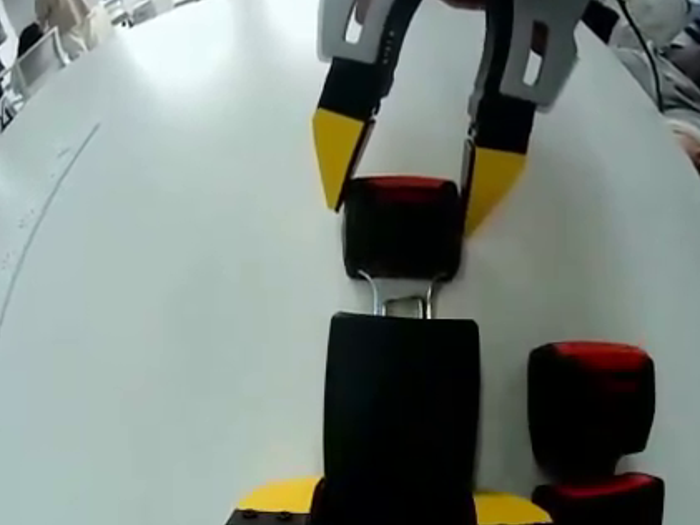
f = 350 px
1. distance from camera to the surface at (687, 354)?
Approximately 11.9cm.
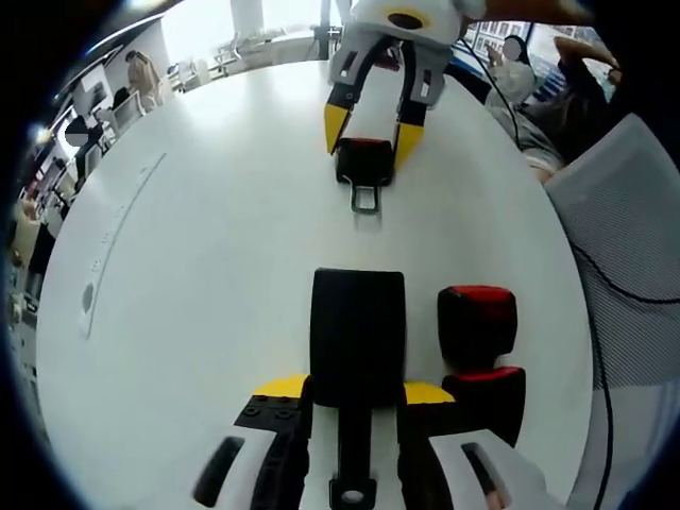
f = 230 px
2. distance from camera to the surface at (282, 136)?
Approximately 21.4cm.
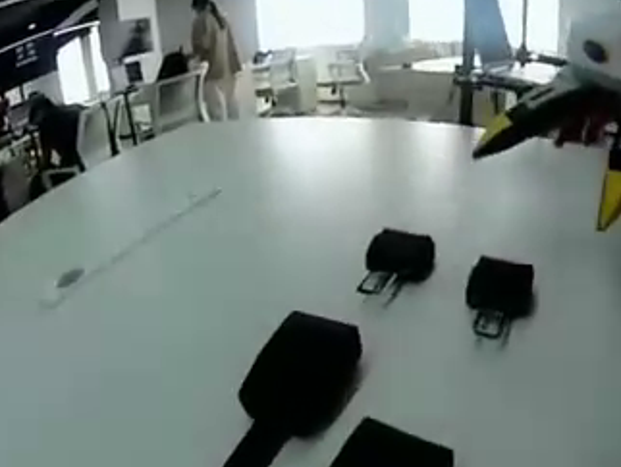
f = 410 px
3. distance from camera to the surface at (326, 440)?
Approximately 20.2cm.
